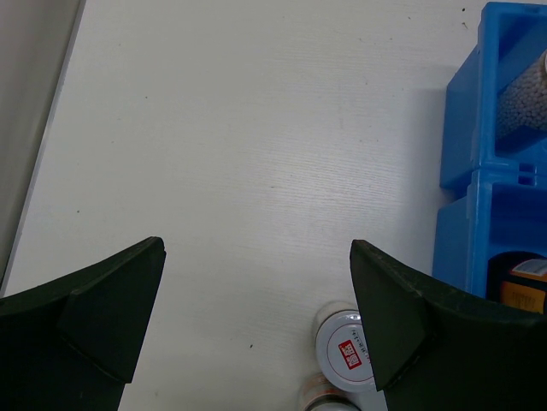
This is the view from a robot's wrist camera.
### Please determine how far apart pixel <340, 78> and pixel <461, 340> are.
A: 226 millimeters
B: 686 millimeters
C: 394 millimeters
C

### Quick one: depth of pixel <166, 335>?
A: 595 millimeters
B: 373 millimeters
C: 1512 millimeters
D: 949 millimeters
B

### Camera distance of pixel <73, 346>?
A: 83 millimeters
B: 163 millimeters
A

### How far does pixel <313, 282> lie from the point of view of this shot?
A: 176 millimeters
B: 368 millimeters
B

